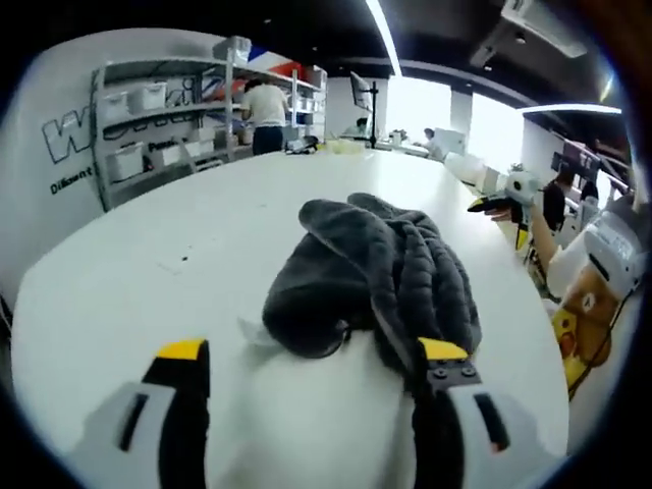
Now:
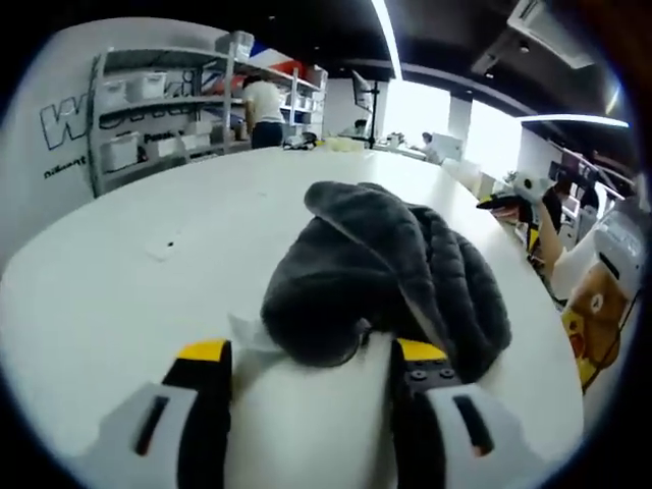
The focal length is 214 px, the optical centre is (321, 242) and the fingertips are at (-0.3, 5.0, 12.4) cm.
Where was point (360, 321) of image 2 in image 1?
[338, 322]
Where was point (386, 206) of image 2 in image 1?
[365, 224]
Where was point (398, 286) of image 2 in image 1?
[370, 296]
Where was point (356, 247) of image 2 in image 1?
[341, 259]
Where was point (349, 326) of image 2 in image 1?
[331, 326]
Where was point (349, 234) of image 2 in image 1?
[336, 249]
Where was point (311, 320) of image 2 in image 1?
[300, 321]
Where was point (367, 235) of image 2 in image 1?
[349, 251]
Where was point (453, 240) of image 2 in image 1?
[425, 253]
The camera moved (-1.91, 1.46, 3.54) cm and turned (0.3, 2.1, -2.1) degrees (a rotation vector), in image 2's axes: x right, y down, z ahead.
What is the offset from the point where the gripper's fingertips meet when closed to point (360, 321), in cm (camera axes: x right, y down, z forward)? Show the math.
In image 1: (338, 322)
Lens distortion: small
Corrected for the turn = (338, 322) rotated by (-0.3, -2.1, 2.1) degrees = (327, 324)
Disparity in x = 327 - 360 = -33 px
Pixels from centre = 327 - 321 = 6 px
Depth = (focal length * move right - pixels from centre * move ahead) / disparity = (214 * (-1.91) - 6 * 3.54) / (-33) = (-408.74 - 21.24) / (-33) = -429.98 / (-33) = 13.0 cm
Right of the camera: about 2.5 cm
Down from the camera: about 5.1 cm
Offset = (right, down, depth) - fingertips = (2.5, 5.1, 13.0) - (-0.3, 5.0, 12.4) = (2.8, 0.1, 0.6) cm
Between the fingers? maybe
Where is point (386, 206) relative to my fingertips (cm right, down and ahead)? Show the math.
In image 1: (365, 224)
Lens distortion: too large to triangulate
Depth: about 17.4 cm
Right of the camera: about 5.6 cm
Down from the camera: about -3.1 cm
Offset = (right, down, depth) - fingertips = (5.6, -3.1, 17.4) - (-0.3, 5.0, 12.4) = (5.9, -8.1, 5.0) cm
Between the fingers? no
